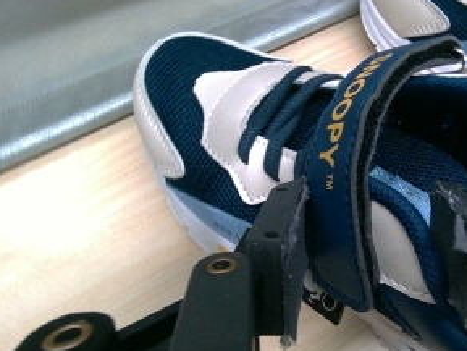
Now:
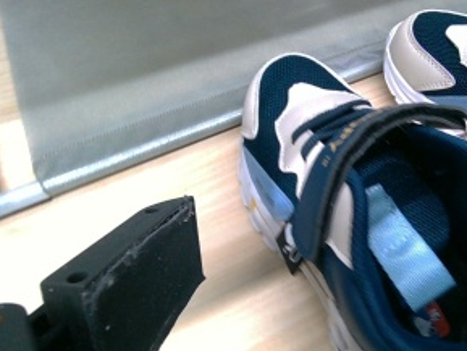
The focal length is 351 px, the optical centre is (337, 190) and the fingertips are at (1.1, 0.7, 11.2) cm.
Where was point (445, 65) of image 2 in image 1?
[437, 2]
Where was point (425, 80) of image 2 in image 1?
[412, 22]
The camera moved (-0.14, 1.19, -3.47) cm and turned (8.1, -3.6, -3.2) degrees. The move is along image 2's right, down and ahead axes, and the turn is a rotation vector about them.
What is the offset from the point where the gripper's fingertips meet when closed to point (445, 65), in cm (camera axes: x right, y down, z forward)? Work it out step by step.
In image 1: (437, 2)
Lens distortion: small
Corrected for the turn = (437, 2) rotated by (-8.1, 3.6, 3.2) degrees = (463, 65)
Parallax in x = 463 - 445 = 18 px
Pixels from centre = 463 - 337 = 126 px
Depth = (focal length × move right - pixels from centre × move ahead) / parallax = (351 × (-0.14) - 126 × (-3.47)) / 18 = (-49.14 - (-437.22)) / 18 = 388.08 / 18 = 21.6 cm
Right of the camera = (x - centre x) × depth / focal length = (445 - 337) × 21.6 / 351 = 6.6 cm
Down from the camera = (y - centre y) × depth / focal length = (65 - 190) × 21.6 / 351 = -7.7 cm
Offset = (right, down, depth) - fingertips = (6.6, -7.7, 21.6) - (1.1, 0.7, 11.2) = (5.5, -8.4, 10.4) cm
Would closing now pinch that exact spot? no
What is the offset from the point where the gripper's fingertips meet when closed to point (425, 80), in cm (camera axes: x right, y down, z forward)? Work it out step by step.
In image 1: (412, 22)
Lens distortion: small
Corrected for the turn = (412, 22) rotated by (-8.1, 3.6, 3.2) degrees = (438, 82)
Parallax in x = 438 - 425 = 13 px
Pixels from centre = 438 - 337 = 101 px
Depth = (focal length × move right - pixels from centre × move ahead) / parallax = (351 × (-0.14) - 101 × (-3.47)) / 13 = (-49.14 - (-350.47)) / 13 = 301.33 / 13 = 23.2 cm
Right of the camera = (x - centre x) × depth / focal length = (425 - 337) × 23.2 / 351 = 5.8 cm
Down from the camera = (y - centre y) × depth / focal length = (80 - 190) × 23.2 / 351 = -7.3 cm
Offset = (right, down, depth) - fingertips = (5.8, -7.3, 23.2) - (1.1, 0.7, 11.2) = (4.7, -8.0, 12.0) cm
Would closing now pinch that exact spot? no
